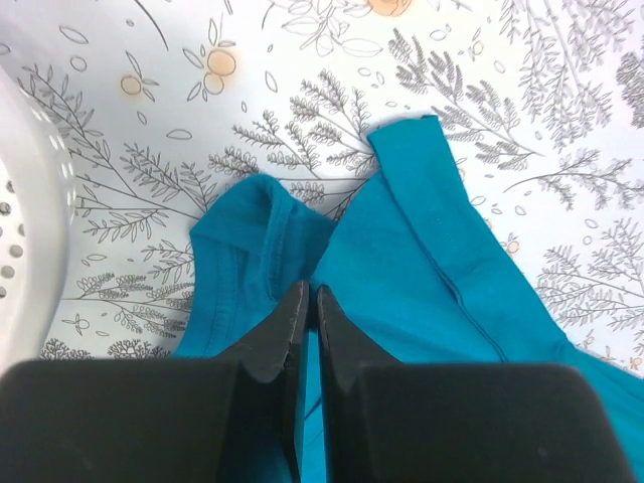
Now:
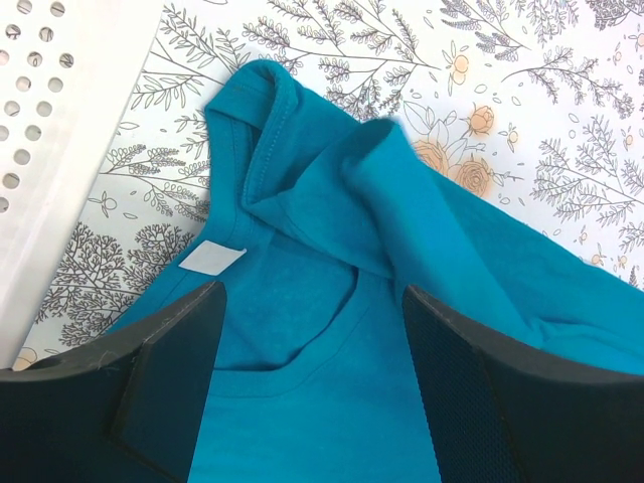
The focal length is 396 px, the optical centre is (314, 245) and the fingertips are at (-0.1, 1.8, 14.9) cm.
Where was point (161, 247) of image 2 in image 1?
[132, 358]
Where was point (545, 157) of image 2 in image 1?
[551, 265]
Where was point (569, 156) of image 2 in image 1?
[580, 263]
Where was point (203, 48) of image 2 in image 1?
[168, 183]
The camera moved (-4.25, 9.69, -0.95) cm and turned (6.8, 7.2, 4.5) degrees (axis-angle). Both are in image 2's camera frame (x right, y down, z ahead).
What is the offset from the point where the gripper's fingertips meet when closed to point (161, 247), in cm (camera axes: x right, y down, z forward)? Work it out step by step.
Match in image 1: (132, 358)
Lens distortion: small
Corrected for the turn = (132, 358) rotated by (-6.8, -7.2, -4.5) degrees = (70, 439)
Parallax in y = 439 - 247 = 192 px
Pixels from centre = 439 - 245 = 194 px
Depth = (focal length * move down - pixels from centre * move ahead) / parallax = (396 * 9.69 - 194 * (-0.95)) / 192 = (3837.24 - (-184.3)) / 192 = 4021.54 / 192 = 20.9 cm
Right of the camera = (x - centre x) * depth / focal length = (161 - 314) * 20.9 / 396 = -8.1 cm
Down from the camera = (y - centre y) * depth / focal length = (247 - 245) * 20.9 / 396 = 0.1 cm
Offset = (right, down, depth) - fingertips = (-8.1, 0.1, 20.9) - (-0.1, 1.8, 14.9) = (-8.0, -1.7, 6.0) cm
Between the fingers? no
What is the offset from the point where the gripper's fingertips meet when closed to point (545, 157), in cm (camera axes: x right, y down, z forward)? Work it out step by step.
Match in image 1: (551, 265)
Lens distortion: small
Corrected for the turn = (551, 265) rotated by (-6.8, -7.2, -4.5) degrees = (492, 294)
Parallax in y = 294 - 157 = 137 px
Pixels from centre = 294 - 245 = 49 px
Depth = (focal length * move down - pixels from centre * move ahead) / parallax = (396 * 9.69 - 49 * (-0.95)) / 137 = (3837.24 - (-46.55)) / 137 = 3883.79 / 137 = 28.3 cm
Right of the camera ≈ 16.7 cm
Down from the camera ≈ -6.4 cm
Offset = (right, down, depth) - fingertips = (16.7, -6.4, 28.3) - (-0.1, 1.8, 14.9) = (16.8, -8.2, 13.4) cm
Between the fingers? no
